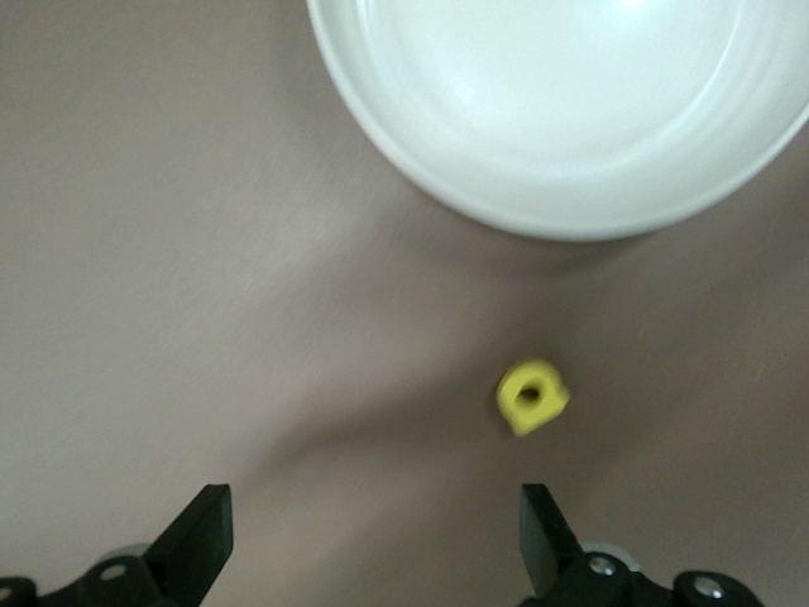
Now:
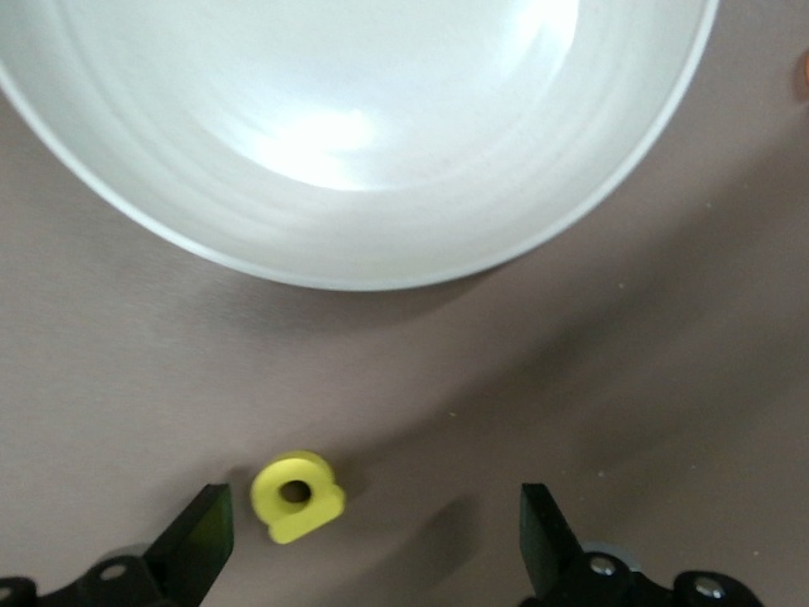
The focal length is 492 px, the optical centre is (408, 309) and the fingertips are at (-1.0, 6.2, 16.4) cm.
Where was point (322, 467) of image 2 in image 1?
[553, 371]
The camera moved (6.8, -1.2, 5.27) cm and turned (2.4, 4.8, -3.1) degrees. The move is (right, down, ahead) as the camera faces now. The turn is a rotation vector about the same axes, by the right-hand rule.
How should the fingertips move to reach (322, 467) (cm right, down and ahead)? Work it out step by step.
Same point in image 1: (553, 371)
Lens distortion: small
Without the rotation = (553, 371) rotated by (-2.4, -4.8, 3.1) degrees = (506, 397)
Disparity in x = 506 - 322 = 184 px
Pixels from centre = 506 - 408 = 98 px
Depth = (focal length * move right - pixels from centre * move ahead) / disparity = (492 * 6.8 - 98 * 5.27) / 184 = (3345.6 - 516.46) / 184 = 2829.14 / 184 = 15.4 cm
Right of the camera = (x - centre x) * depth / focal length = (322 - 408) * 15.4 / 492 = -2.7 cm
Down from the camera = (y - centre y) * depth / focal length = (467 - 309) * 15.4 / 492 = 4.9 cm
Offset = (right, down, depth) - fingertips = (-2.7, 4.9, 15.4) - (-1.0, 6.2, 16.4) = (-1.7, -1.3, -1.0) cm
Between the fingers? maybe
